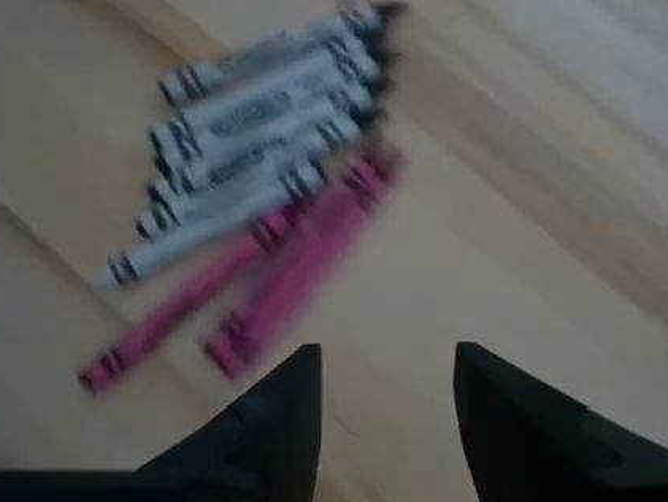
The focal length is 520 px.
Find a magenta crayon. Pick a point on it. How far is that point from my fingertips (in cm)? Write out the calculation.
Where the fingertips would meet: pixel (390, 363), depth ≈ 10.9 cm
Magenta crayon: pixel (273, 227), depth ≈ 16.8 cm
Forward = object depth - fingertip depth = 16.8 - 10.9 = 5.9 cm
Right of the fingertips ≈ -3.2 cm
Down from the fingertips ≈ -3.4 cm
Straight-line distance = √(forward² + right² + down²) = √(5.9² + (-3.2)² + (-3.4)²) = 7.5 cm
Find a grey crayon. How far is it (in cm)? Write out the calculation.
Position in the image: (300, 180)
Edge pixels: (98, 283), (321, 172)
Span in the image = √((321 - 98)² + (283 - 172)²) = 249 px
Actual span ≈ 8.2 cm
Depth = focal length × actual span / span in the image = 520 × 8.2 / 249 = 17.1 cm
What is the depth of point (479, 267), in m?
0.170
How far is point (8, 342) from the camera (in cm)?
16.5
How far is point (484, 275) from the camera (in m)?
0.169
